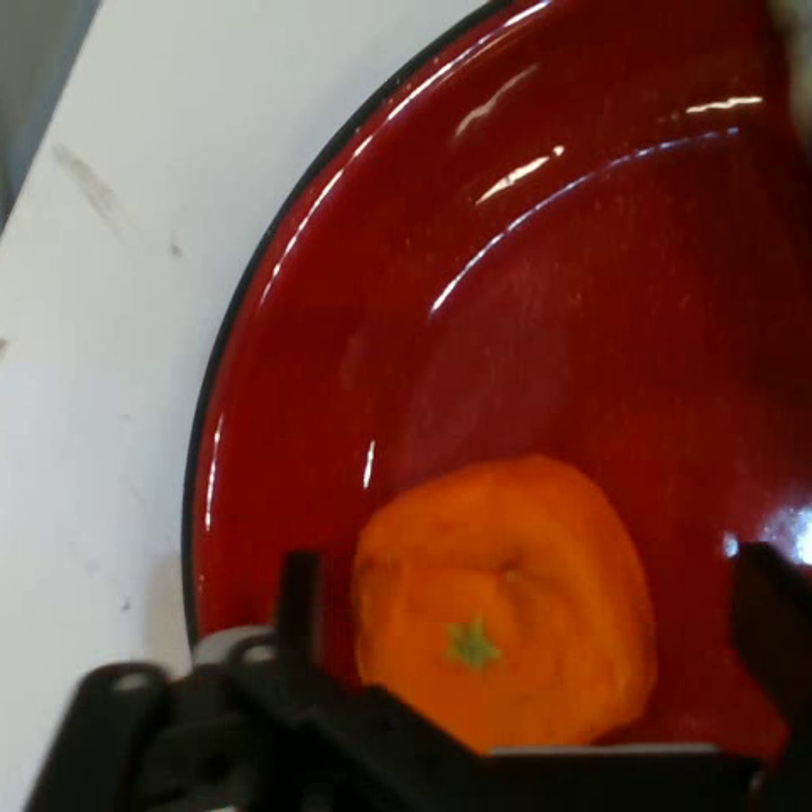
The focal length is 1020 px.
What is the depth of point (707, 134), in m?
0.23
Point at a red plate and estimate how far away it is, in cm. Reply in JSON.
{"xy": [587, 305], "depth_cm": 23.4}
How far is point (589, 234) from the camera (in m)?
0.23
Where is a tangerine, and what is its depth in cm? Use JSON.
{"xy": [504, 601], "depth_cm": 20.4}
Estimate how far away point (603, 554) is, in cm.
20.7
